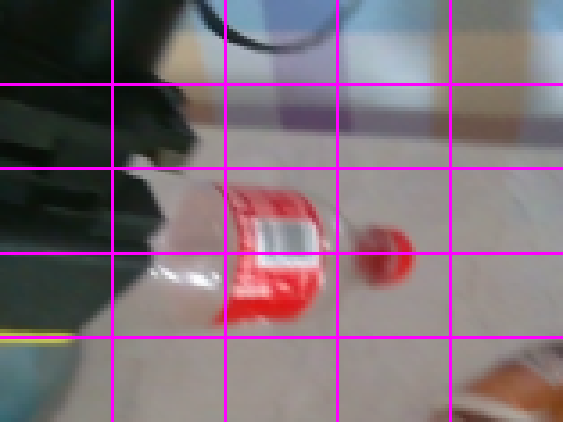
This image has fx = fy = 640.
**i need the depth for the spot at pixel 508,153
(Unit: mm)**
602 millimetres, roughly.

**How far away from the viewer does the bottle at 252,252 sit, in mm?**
254 millimetres or so.

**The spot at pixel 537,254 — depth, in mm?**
Somewhere near 498 millimetres.

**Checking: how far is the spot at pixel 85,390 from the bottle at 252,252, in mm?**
Best guess: 267 millimetres.

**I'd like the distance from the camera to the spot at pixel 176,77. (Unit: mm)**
791 millimetres, roughly.

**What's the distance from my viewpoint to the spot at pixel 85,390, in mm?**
453 millimetres.

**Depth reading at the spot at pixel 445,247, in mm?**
It's about 518 millimetres away.

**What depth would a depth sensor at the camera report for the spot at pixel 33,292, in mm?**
Depth: 165 millimetres.

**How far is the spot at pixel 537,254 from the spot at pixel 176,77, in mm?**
The distance is about 479 millimetres.

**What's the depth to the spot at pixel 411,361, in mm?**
The depth is 437 millimetres.

